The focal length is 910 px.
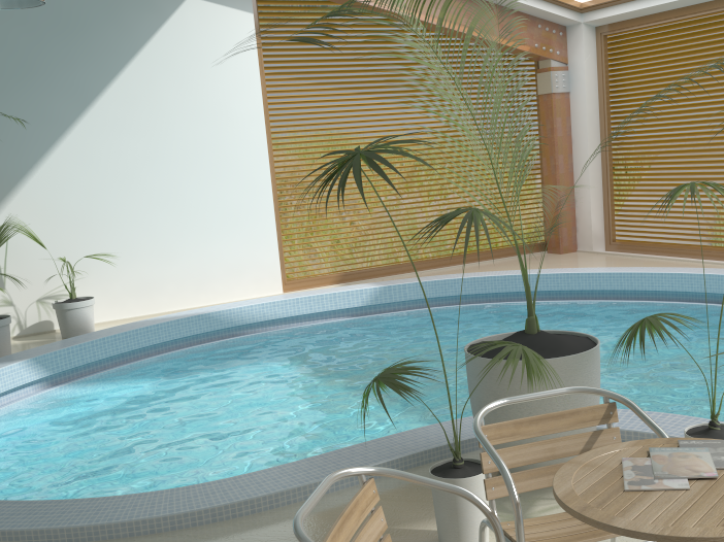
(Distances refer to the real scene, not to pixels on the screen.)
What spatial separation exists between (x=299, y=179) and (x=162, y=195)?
8.54 m

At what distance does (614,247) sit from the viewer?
1232cm

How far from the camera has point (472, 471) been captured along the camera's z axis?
12.1 ft

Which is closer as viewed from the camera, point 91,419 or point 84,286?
point 91,419

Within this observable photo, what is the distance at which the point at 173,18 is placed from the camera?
10246mm

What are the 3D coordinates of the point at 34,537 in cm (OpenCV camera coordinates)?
(-148, 121, 420)

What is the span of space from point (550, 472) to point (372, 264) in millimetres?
15506

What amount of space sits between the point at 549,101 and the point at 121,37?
5594 millimetres

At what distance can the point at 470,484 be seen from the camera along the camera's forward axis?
361cm

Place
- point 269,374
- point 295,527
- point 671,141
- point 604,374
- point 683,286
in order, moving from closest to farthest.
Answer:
point 295,527 < point 604,374 < point 269,374 < point 683,286 < point 671,141

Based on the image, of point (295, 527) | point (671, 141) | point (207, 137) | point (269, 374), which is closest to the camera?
point (295, 527)

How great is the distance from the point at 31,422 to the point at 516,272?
18.6ft

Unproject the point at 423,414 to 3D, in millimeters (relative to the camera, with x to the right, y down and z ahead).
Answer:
(441, 1032, 6513)

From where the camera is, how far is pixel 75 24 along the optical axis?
9.80 metres

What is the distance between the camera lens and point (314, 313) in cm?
1048

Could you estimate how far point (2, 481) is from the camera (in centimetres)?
596

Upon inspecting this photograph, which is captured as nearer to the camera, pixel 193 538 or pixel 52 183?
pixel 193 538

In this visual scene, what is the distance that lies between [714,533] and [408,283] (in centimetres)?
862

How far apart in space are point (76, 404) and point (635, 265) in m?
6.63

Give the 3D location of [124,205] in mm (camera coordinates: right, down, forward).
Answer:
(-2569, -705, 10156)

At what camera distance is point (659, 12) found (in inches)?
436

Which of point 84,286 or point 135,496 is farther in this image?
point 84,286

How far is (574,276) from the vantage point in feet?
33.8
